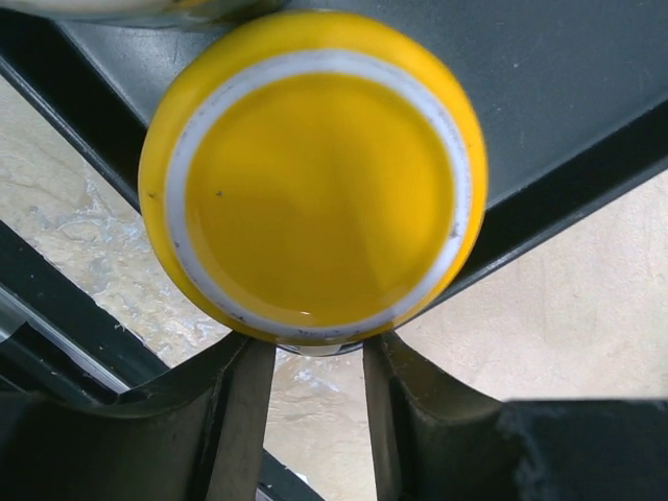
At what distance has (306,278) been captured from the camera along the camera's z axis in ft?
0.32

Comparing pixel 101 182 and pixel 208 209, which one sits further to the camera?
pixel 101 182

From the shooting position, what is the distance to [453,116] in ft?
0.27

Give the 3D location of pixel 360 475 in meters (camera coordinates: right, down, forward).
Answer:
(0.013, 0.150, 0.274)

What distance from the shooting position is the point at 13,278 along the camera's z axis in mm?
181

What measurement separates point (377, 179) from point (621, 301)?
21.7cm

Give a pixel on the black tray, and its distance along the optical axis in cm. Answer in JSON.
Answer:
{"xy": [585, 94], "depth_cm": 17.4}

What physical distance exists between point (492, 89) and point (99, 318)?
0.680 feet

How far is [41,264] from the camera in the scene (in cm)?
17.9

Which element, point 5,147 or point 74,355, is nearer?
point 5,147

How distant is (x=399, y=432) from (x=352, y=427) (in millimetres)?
198

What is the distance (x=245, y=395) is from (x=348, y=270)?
0.129ft

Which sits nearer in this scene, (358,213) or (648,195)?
(358,213)

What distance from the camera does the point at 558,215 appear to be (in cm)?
17.6

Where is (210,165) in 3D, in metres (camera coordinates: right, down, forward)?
(-0.027, -0.018, 0.082)

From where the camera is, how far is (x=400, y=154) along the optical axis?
85 mm

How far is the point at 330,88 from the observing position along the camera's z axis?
0.08m

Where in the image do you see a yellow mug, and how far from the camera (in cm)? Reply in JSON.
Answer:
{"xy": [318, 198], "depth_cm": 8.8}

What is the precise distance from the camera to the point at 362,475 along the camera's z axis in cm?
27.4
